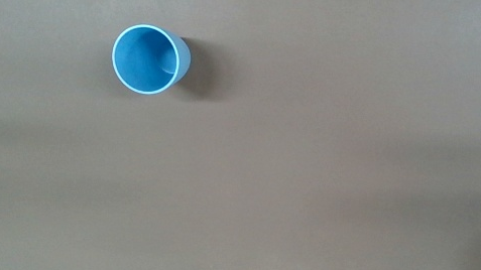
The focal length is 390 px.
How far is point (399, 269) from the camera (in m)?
0.619
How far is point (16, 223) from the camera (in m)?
0.633
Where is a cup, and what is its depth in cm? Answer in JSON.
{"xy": [150, 56], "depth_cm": 53.8}
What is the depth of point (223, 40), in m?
0.542
